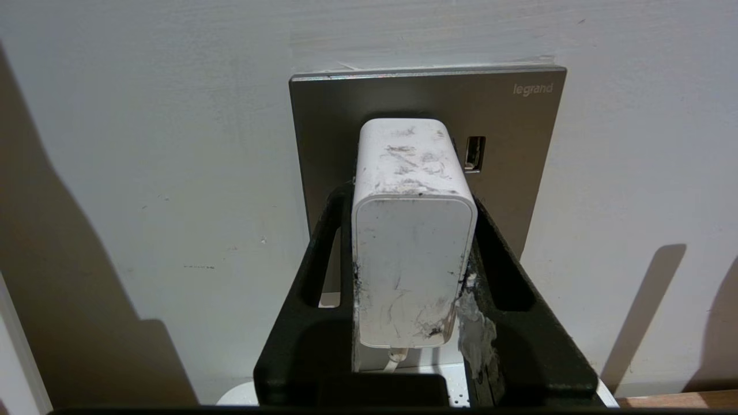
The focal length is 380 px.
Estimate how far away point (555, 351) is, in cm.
7.0
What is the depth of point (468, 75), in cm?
11.7
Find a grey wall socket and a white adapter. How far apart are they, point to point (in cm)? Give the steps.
Grey wall socket: pixel (426, 104), depth ≈ 12.1 cm
White adapter: pixel (412, 230), depth ≈ 9.3 cm
Offset in the image plane ≈ 4.0 cm
Depth offset = 12.1 - 9.3 = 2.8 cm
Total distance = √(offset in the image plane² + depth offset²) = √(4.0² + 2.8²) = 4.9 cm
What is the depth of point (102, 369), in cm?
19.3
